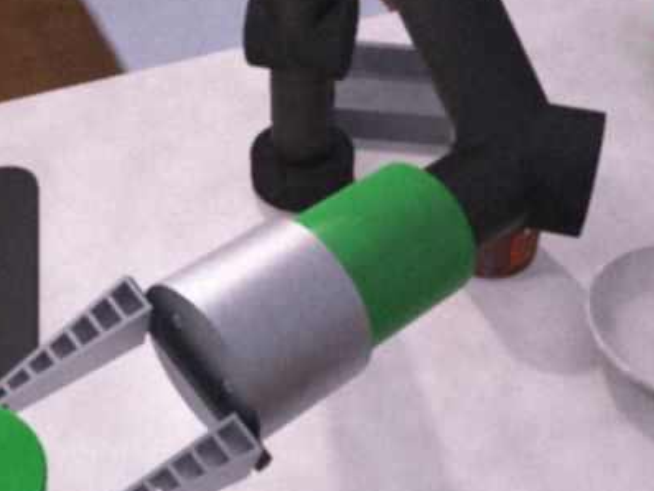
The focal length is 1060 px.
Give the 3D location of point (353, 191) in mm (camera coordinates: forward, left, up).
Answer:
(468, -11, 23)

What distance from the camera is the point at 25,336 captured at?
2.367 ft

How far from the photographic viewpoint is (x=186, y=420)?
2.254 ft

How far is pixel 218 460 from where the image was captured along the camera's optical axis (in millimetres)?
410

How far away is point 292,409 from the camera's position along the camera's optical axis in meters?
0.422

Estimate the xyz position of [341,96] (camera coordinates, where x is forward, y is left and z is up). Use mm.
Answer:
(926, -13, 129)

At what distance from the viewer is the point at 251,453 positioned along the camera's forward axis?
40.1 cm

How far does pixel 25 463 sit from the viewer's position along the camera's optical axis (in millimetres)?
351

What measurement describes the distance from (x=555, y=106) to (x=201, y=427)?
12.32 inches

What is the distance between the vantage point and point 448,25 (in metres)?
0.507

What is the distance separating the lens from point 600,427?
2.263 feet

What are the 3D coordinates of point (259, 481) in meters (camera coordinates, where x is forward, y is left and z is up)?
(0.656, 0.042, -0.148)

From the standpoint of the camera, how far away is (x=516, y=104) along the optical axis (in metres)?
0.508
